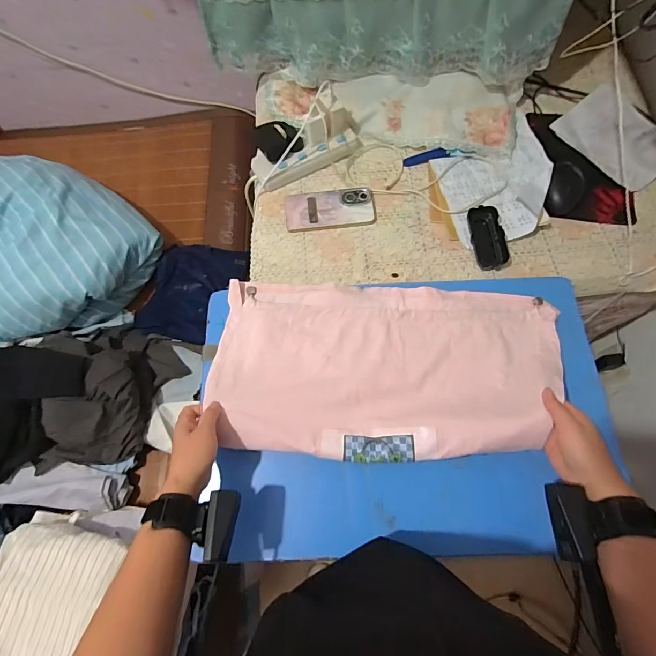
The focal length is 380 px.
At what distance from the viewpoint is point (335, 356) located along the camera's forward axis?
0.575 m

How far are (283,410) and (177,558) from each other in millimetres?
215

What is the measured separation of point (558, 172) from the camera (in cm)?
69.9

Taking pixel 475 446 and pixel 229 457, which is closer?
pixel 475 446

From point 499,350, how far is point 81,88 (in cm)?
154.9

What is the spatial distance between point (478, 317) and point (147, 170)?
3.696ft

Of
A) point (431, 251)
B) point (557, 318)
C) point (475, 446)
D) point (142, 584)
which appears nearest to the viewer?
point (142, 584)

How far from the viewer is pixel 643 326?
0.879 metres

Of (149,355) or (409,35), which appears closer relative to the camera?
(409,35)

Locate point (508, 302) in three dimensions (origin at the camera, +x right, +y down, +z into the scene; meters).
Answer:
(0.294, -0.042, 0.613)

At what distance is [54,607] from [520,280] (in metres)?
0.850

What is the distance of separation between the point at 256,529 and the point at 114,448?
48.5 centimetres

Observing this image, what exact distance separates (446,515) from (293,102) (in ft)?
2.641

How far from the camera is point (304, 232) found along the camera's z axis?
704 millimetres

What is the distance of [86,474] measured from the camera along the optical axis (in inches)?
31.87

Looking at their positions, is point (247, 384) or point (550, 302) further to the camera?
point (550, 302)

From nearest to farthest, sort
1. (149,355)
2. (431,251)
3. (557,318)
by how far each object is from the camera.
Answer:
(557,318) < (431,251) < (149,355)

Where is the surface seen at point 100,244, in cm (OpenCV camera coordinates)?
(-53.9, -19.7, 88.9)

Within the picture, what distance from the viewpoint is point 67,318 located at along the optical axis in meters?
0.905

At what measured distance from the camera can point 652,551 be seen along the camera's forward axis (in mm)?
342

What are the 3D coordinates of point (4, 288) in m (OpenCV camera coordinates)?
(-0.719, -0.087, 0.833)

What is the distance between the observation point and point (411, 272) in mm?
669

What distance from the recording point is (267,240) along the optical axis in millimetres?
702
